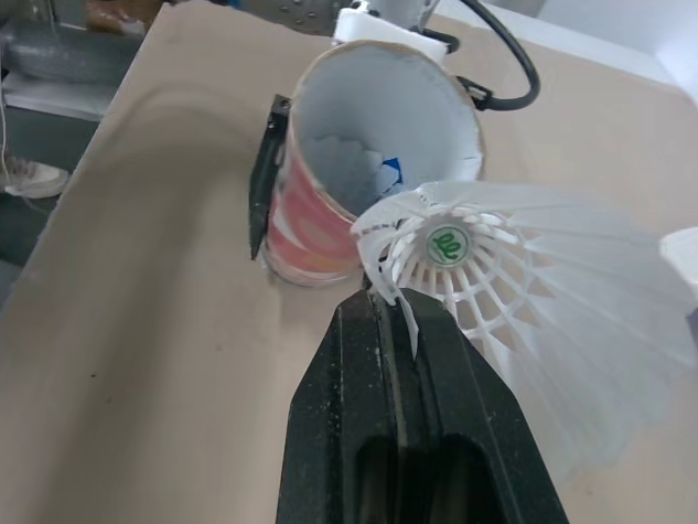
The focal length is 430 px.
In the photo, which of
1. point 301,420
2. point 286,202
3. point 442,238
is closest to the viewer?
point 301,420

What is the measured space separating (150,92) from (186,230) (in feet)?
0.472

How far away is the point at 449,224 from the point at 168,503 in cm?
17.2

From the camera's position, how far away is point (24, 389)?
0.652 ft

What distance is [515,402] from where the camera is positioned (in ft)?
0.206

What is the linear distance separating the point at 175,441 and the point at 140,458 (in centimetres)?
1.6

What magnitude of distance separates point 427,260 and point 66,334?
191 mm

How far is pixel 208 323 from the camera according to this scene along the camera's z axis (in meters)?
0.242

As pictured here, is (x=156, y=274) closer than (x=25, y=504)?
No

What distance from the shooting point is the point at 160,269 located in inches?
9.99

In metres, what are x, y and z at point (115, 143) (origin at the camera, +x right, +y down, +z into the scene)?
(-0.164, -0.083, 0.300)

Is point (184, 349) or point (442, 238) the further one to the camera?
point (184, 349)

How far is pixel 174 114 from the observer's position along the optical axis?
333 mm

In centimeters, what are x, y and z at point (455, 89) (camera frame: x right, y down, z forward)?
(4.1, -6.6, 16.6)

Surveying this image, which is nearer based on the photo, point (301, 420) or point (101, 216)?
point (301, 420)

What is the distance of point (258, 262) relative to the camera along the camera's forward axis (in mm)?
275

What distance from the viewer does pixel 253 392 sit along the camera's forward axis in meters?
0.228

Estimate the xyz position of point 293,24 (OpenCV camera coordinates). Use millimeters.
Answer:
(-35, -151, 273)

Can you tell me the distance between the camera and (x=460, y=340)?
0.071m

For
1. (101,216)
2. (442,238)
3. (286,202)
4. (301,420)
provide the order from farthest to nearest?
(101,216), (286,202), (442,238), (301,420)

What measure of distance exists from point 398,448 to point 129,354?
0.205 m

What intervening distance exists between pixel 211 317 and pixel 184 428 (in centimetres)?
6.2

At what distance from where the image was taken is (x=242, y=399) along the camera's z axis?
224mm
